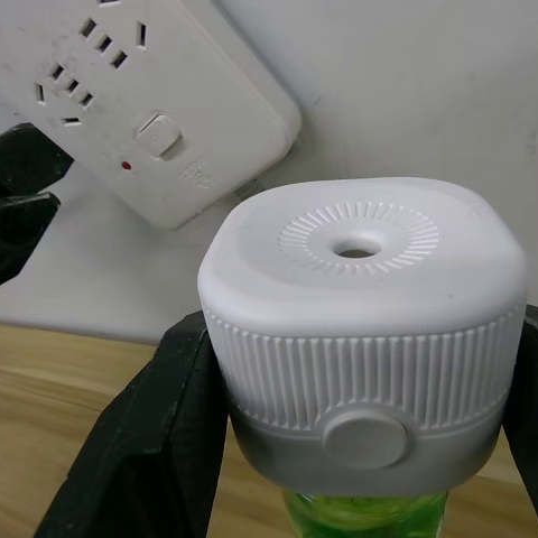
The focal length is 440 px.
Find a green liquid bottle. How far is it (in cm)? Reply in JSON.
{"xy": [365, 513], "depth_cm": 8.2}
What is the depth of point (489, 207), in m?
0.09
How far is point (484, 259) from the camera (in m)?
0.07
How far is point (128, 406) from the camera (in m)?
0.06
